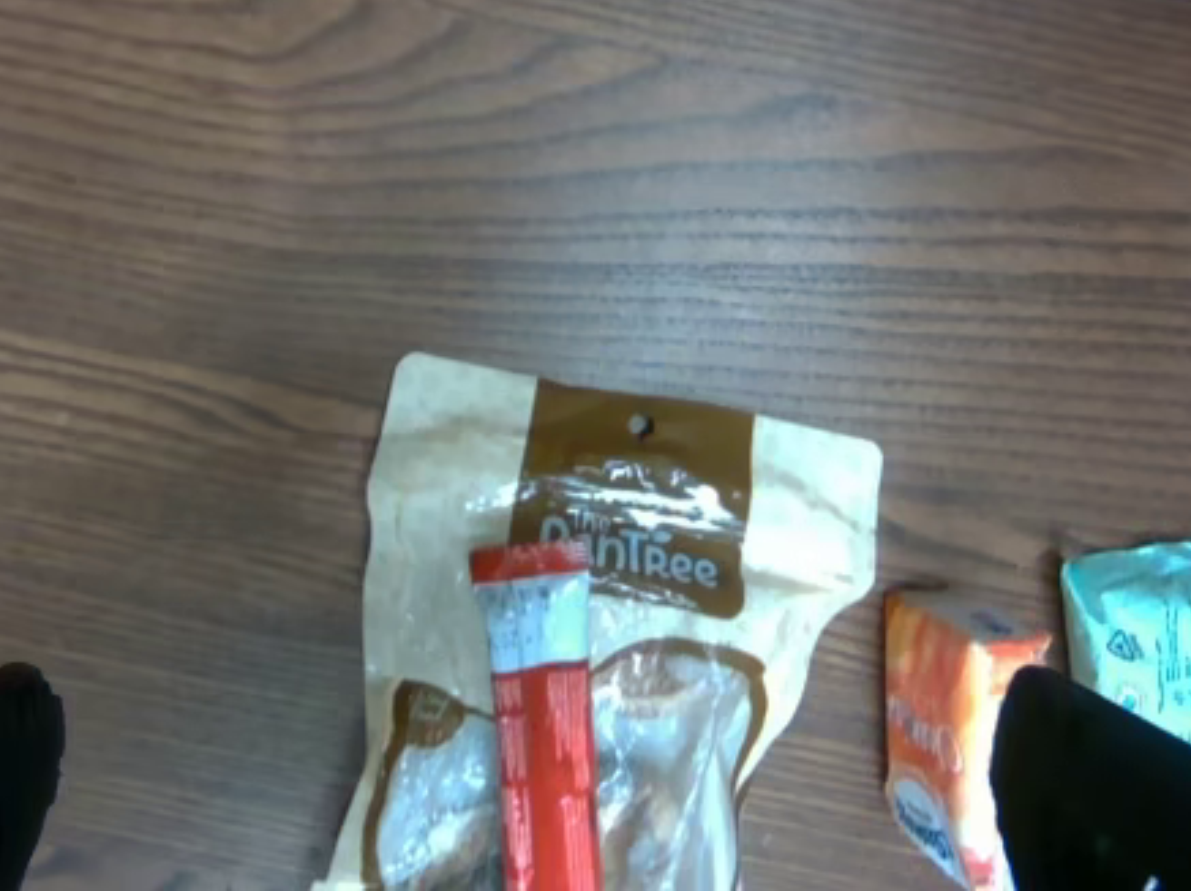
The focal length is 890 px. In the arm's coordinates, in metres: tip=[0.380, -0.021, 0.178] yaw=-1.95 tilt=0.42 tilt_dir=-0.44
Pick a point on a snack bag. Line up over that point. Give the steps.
Snack bag: pixel (709, 497)
Going straight down, the gripper lands at: (498, 498)
Gap right in the picture ≈ 0.063 m
Gap up in the picture ≈ 0.000 m
Picture right, in the arm's axes = (cos(yaw), sin(yaw)) = (cos(-1.95), sin(-1.95)) = (-0.370, -0.929)
Picture up, in the arm's axes = (-sin(yaw), cos(yaw)) = (0.929, -0.370)
Move = gap right · picture right + gap up · picture up = 0.063 · (-0.370, -0.929) + 0.000 · (0.929, -0.370) = (-0.023, -0.059) m
Goal = tip + move = (0.380, -0.021) + (-0.023, -0.059) = (0.357, -0.080) m
Distance to move = √((-0.023)² + (-0.059)²) = 0.063 m
Lined up before the move (within 0.02 m)? 0.063 ≥ 0.02, so no
